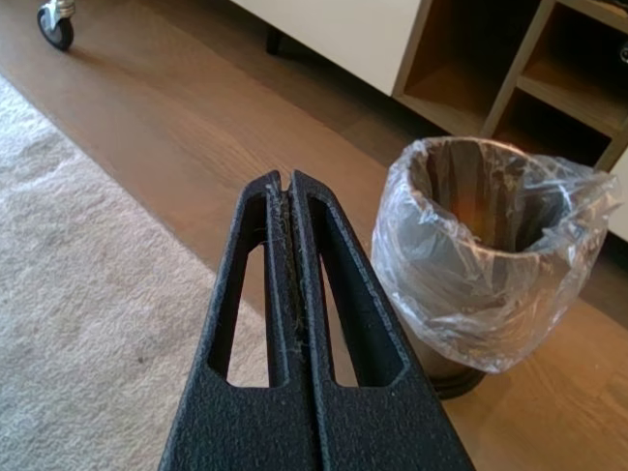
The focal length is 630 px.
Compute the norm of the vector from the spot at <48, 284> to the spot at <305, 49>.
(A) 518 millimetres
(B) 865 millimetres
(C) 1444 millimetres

B

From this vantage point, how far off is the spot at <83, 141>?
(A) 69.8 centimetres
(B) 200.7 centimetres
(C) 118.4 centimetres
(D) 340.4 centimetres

C

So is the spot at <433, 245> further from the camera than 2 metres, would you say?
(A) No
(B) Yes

A

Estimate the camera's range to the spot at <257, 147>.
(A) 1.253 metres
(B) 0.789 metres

A

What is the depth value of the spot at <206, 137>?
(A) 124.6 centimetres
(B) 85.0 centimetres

A

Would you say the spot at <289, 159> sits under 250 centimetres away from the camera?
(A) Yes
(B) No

A

